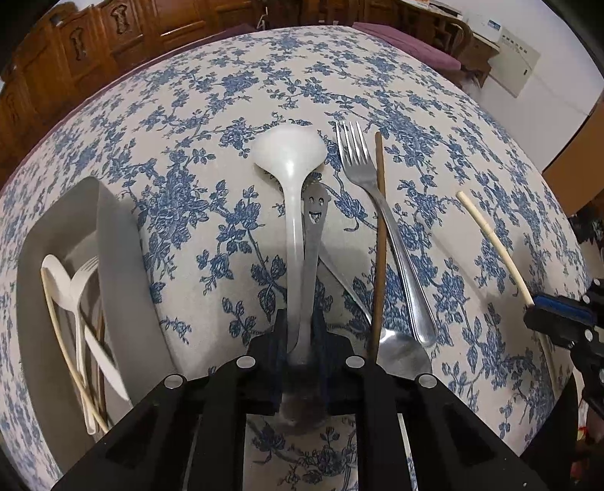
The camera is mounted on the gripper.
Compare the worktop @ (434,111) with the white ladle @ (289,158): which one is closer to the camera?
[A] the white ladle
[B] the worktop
[A] the white ladle
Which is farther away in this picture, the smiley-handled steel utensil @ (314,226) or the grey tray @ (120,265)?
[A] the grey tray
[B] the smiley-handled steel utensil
[B] the smiley-handled steel utensil
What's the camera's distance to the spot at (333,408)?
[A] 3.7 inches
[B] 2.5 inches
[B] 2.5 inches
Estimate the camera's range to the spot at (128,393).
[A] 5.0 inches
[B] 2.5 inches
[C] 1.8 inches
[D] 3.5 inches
[B] 2.5 inches
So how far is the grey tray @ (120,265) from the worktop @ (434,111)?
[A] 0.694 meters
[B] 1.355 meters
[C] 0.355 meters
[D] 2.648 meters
[C] 0.355 meters
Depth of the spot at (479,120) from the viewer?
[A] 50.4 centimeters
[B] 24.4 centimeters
[B] 24.4 centimeters
